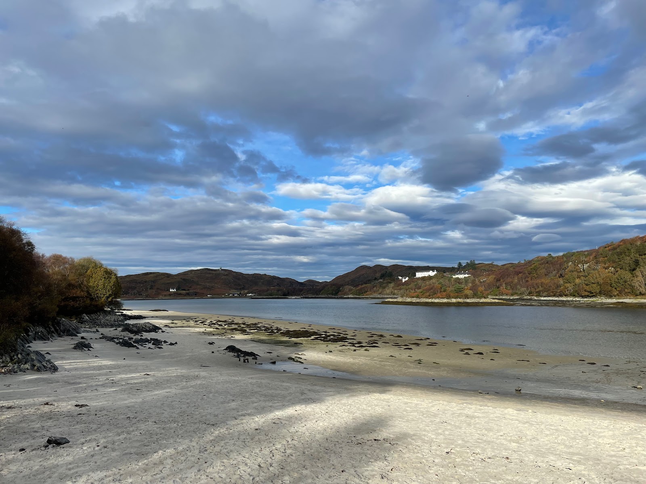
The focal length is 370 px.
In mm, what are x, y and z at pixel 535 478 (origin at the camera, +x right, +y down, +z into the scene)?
(3752, 4164, 6559)

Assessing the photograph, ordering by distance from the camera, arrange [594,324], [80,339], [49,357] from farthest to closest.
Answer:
[594,324] > [80,339] > [49,357]

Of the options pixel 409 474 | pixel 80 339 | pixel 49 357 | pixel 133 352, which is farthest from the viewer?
pixel 80 339

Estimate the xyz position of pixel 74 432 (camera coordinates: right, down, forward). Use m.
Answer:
(-4.85, 3.72, 7.28)

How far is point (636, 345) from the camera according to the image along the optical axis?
30938 millimetres

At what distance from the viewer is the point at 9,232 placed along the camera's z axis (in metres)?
22.9

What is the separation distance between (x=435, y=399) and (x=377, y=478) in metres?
7.19

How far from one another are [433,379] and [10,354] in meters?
17.5

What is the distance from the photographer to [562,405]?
12375 mm

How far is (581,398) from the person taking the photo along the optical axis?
46.2 ft

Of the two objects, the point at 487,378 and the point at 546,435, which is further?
the point at 487,378

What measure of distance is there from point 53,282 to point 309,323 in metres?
34.9

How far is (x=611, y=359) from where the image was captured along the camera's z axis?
2461 cm

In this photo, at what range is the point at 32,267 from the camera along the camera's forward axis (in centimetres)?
2325

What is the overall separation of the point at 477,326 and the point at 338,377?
39.7m

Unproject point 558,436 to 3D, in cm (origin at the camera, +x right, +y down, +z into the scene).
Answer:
(555, 457, 875)

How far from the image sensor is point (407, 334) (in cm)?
4219

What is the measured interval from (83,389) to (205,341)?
66.4 feet

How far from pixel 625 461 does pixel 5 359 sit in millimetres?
17995

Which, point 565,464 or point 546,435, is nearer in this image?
point 565,464

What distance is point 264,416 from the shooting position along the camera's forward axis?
9.38 meters

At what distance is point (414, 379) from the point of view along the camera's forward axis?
59.2 ft
